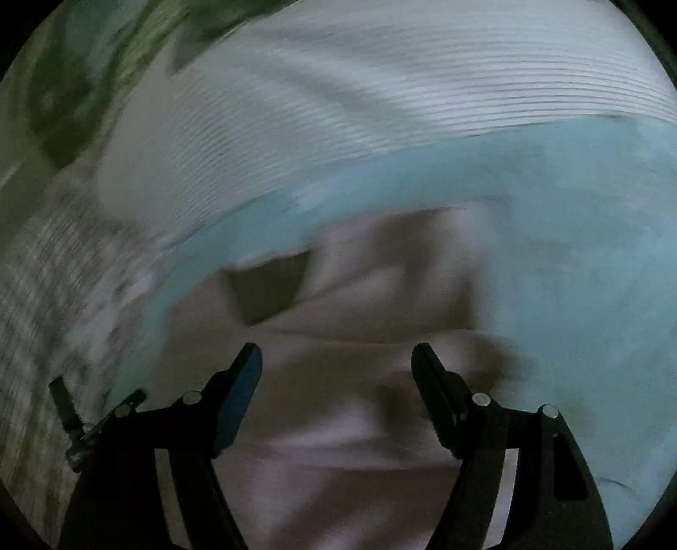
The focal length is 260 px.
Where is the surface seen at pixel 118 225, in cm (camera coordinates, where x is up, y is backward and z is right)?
(16.8, -60.4, -68.8)

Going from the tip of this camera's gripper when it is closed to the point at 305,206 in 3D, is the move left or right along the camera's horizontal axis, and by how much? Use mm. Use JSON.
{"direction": "left", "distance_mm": 45}

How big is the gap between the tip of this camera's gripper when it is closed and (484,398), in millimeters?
76

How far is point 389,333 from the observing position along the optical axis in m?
0.209

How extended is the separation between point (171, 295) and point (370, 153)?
47.8cm

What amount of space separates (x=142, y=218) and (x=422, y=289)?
0.708 m

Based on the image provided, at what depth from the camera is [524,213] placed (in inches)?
7.63

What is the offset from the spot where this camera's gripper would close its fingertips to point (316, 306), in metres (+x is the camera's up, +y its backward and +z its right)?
(0.008, -0.132, -0.019)

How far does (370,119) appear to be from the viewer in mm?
333

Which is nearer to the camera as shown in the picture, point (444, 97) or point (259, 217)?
point (444, 97)

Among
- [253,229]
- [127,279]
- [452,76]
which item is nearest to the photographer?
[452,76]

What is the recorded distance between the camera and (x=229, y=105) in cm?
31.3

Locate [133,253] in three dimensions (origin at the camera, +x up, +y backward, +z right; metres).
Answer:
(0.073, -0.591, -0.587)

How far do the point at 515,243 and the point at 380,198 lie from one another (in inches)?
6.95

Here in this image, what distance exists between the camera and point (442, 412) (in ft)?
0.252

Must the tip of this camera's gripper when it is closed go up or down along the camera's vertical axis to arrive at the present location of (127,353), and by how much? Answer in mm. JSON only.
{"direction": "down", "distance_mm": 155}

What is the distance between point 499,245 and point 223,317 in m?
0.346

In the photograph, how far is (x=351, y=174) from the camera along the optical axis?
1.185 feet

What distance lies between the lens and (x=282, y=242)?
35.9 centimetres

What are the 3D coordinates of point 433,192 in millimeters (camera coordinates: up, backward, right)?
(98, -272, 112)

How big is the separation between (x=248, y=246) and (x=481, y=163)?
35.2 cm

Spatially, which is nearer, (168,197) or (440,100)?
(440,100)

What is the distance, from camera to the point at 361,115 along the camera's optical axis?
1.085 feet

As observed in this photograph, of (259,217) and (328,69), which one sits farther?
(259,217)

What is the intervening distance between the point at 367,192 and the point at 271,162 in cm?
18.4

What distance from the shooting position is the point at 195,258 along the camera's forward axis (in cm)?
48.6

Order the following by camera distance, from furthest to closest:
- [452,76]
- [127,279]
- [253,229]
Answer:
[127,279] > [253,229] > [452,76]
